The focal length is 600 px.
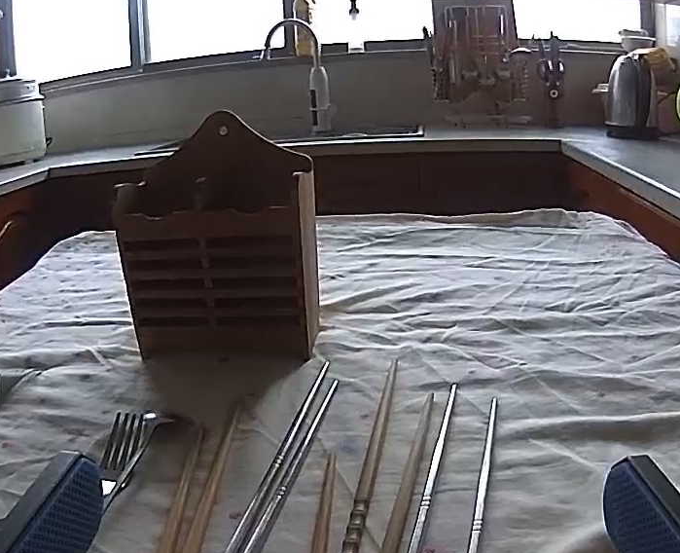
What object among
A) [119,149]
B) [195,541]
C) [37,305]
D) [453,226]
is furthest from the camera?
[119,149]

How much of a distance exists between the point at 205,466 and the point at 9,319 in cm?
36.3

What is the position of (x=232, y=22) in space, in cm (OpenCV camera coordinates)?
(-41.6, -98.0, 215.1)

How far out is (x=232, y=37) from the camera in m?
2.17

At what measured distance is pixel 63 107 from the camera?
7.102ft

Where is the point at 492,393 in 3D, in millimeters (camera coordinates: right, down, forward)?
(101, 77, 382)

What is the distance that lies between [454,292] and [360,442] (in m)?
0.26

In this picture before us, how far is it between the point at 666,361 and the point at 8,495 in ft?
1.47

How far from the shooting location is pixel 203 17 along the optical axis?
2158mm

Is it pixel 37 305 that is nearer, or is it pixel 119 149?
pixel 37 305

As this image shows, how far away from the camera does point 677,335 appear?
42.4cm

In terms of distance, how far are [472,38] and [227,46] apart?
983 millimetres

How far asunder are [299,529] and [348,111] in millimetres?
1840

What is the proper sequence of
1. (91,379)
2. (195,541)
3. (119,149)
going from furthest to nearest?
1. (119,149)
2. (91,379)
3. (195,541)

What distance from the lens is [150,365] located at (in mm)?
452

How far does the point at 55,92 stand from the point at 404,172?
1.56m

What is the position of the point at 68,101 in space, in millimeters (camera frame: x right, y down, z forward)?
(-1088, -700, 2158)

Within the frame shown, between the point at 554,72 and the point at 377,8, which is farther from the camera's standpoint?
the point at 377,8

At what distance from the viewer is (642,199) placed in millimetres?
859

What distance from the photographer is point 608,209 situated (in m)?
1.03

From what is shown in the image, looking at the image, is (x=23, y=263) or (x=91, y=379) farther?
(x=23, y=263)

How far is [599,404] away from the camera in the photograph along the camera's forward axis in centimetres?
35.1

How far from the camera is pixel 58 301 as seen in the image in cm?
61.0
